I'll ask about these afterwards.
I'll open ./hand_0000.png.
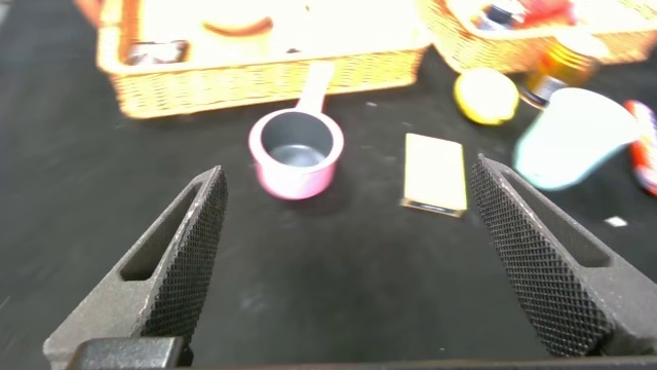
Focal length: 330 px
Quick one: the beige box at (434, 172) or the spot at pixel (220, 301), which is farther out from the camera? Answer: the beige box at (434, 172)
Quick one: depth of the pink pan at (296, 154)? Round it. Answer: ~39 cm
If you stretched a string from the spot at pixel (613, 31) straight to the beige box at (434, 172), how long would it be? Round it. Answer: ~45 cm
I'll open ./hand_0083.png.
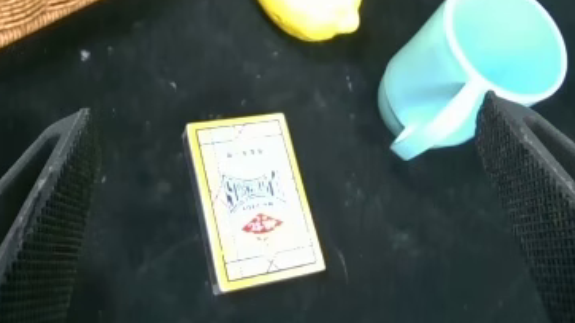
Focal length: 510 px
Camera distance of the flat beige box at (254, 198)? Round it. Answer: ~29 cm
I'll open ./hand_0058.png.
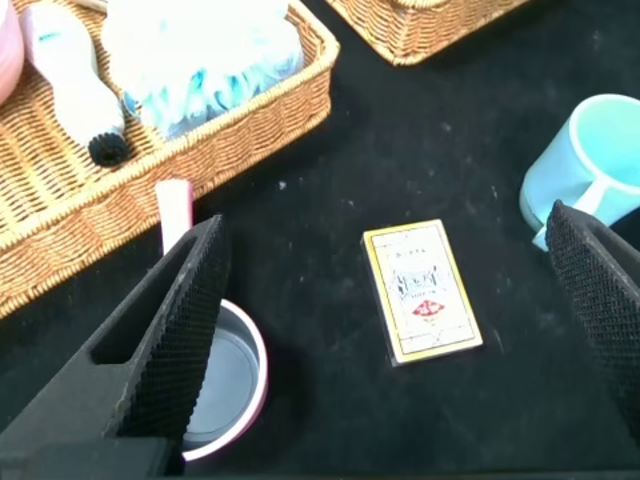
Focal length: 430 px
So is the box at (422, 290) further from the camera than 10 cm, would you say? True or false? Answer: true
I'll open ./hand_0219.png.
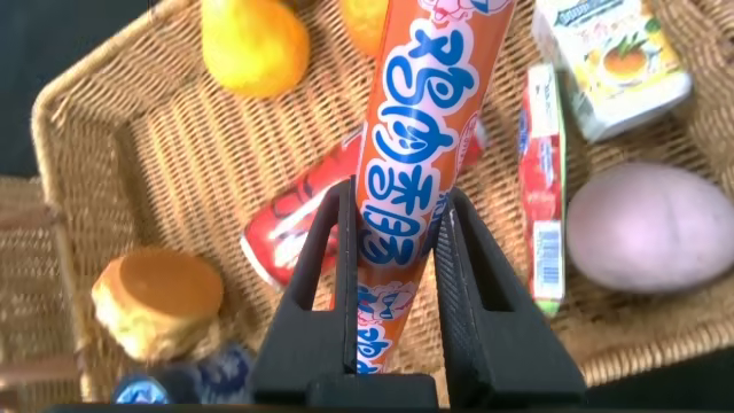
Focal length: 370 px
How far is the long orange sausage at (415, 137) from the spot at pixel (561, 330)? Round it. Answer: ~18 cm
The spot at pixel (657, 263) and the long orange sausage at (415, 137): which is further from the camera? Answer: the spot at pixel (657, 263)
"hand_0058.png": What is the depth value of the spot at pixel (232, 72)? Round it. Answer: ~29 cm
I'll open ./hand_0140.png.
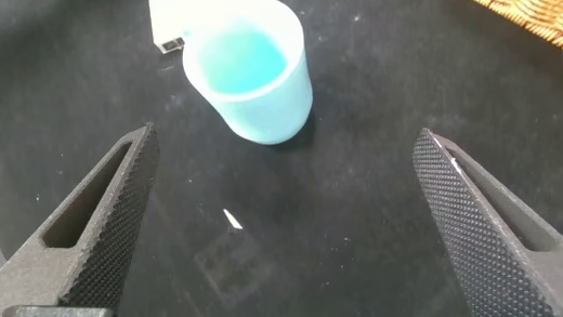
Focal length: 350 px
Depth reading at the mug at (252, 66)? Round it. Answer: ~27 cm
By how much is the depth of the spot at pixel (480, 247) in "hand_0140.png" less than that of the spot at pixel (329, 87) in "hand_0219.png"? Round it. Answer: 19 cm
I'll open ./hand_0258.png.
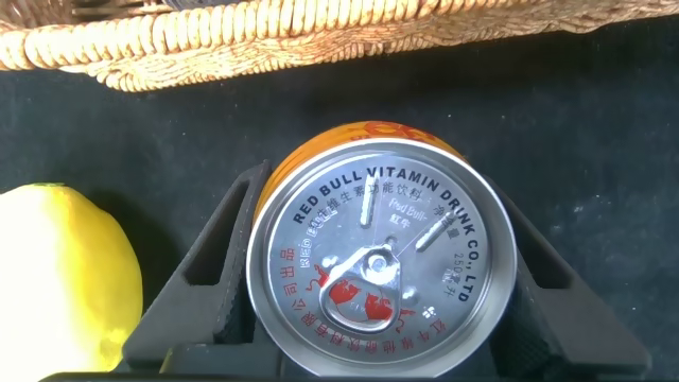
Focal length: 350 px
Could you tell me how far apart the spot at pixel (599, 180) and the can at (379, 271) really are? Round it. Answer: ~13 cm
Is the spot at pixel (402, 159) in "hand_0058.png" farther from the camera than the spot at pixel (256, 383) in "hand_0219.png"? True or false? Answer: true
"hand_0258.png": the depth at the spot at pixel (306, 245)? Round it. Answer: ~9 cm
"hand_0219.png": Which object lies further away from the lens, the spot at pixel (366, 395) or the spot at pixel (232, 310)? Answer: the spot at pixel (232, 310)
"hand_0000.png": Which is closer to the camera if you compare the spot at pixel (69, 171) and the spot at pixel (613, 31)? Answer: the spot at pixel (69, 171)
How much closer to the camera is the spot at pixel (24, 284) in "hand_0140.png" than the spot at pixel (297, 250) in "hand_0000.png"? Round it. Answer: 25 cm
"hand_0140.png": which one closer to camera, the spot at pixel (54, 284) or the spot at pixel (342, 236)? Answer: the spot at pixel (54, 284)
